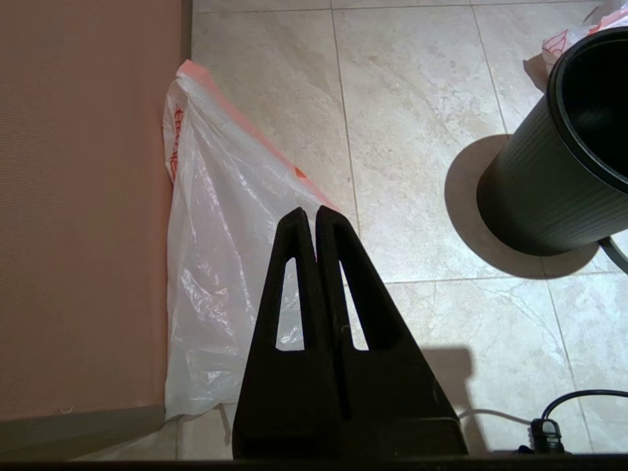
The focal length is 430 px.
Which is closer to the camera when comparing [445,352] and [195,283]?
[195,283]

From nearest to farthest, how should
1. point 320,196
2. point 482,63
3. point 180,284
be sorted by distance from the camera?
point 180,284, point 320,196, point 482,63

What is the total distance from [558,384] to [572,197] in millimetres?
309

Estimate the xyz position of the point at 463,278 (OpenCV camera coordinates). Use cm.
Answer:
(24.5, 7.1, 74.2)

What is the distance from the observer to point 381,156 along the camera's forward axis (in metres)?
0.808

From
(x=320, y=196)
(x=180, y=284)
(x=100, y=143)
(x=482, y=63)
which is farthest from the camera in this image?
(x=482, y=63)

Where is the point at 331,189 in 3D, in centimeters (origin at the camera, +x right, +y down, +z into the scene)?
(2.8, -8.2, 77.0)

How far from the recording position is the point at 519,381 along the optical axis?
69.5 cm

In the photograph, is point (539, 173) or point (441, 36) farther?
point (441, 36)

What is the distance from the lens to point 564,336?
0.726m

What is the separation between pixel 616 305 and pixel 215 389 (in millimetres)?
663

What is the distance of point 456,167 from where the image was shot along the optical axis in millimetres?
816

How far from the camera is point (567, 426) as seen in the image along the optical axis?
68.0 cm

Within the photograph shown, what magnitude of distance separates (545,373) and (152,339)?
60.2 cm

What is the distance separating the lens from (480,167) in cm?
82.5

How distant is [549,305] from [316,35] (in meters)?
0.671

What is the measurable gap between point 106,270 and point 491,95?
0.807 meters

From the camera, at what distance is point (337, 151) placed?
0.796m

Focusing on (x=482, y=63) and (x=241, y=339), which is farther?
(x=482, y=63)

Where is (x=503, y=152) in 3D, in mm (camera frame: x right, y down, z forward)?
(290, -129, 697)

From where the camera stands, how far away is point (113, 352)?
0.338 metres

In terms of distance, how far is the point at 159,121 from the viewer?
536mm

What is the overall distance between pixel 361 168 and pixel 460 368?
37.3 centimetres
